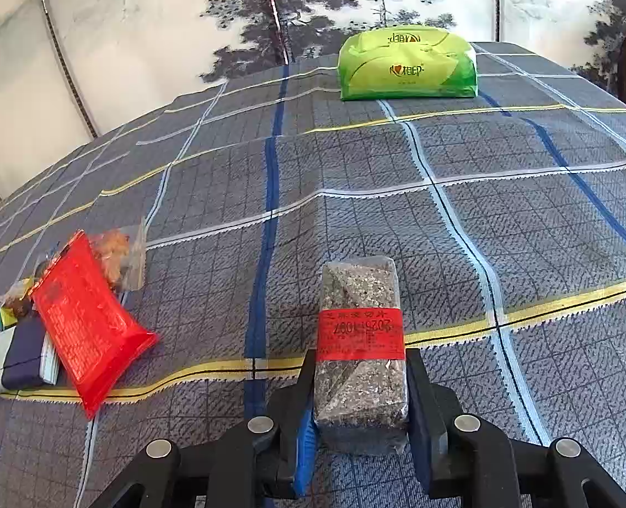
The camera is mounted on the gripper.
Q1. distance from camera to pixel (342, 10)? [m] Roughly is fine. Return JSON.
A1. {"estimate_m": 0.54}

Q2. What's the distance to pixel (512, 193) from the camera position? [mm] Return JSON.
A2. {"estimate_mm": 174}

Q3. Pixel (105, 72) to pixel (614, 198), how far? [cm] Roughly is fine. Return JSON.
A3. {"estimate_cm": 86}

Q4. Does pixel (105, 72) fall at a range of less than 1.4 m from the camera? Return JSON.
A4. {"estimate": true}

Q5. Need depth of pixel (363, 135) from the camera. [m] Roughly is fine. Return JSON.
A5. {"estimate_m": 0.25}

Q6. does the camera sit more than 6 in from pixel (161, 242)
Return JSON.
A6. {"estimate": true}

